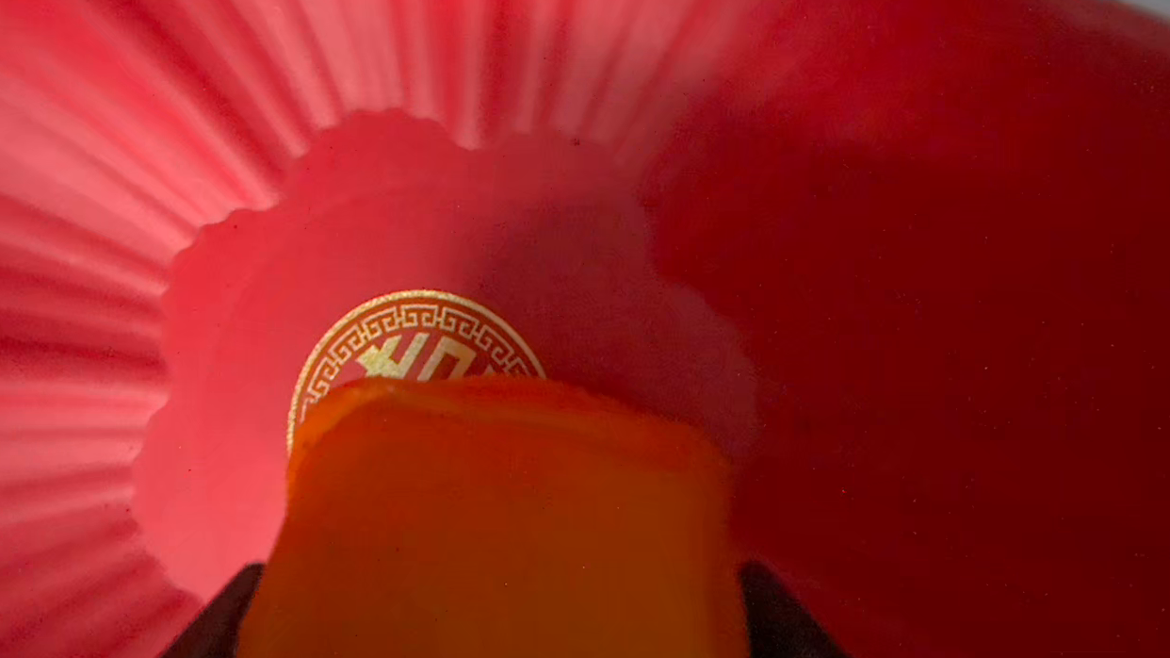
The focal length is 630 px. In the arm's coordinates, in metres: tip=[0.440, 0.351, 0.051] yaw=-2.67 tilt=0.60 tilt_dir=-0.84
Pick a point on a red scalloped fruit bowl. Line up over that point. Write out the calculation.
Red scalloped fruit bowl: pixel (566, 6)
Going straight down, the gripper lands at: (498, 599)
Error right in the image ≈ 0.011 m
Error up in the image ≈ 0.092 m
Image right, in the arm's axes = (cos(yaw), sin(yaw)) = (cos(-2.67), sin(-2.67)) = (-0.891, -0.454)
Image up, in the arm's axes = (-sin(yaw), cos(yaw)) = (0.454, -0.891)
Move = error right × image right + error up × image up = 0.011 × (-0.891, -0.454) + 0.092 × (0.454, -0.891) = (0.032, -0.087) m
Goal = tip + move = (0.440, 0.351) + (0.032, -0.087) = (0.472, 0.264) m
Distance to move = √(0.032² + (-0.087)²) = 0.093 m
Lined up before the move (within 0.02 m)? 0.093 ≥ 0.02, so no
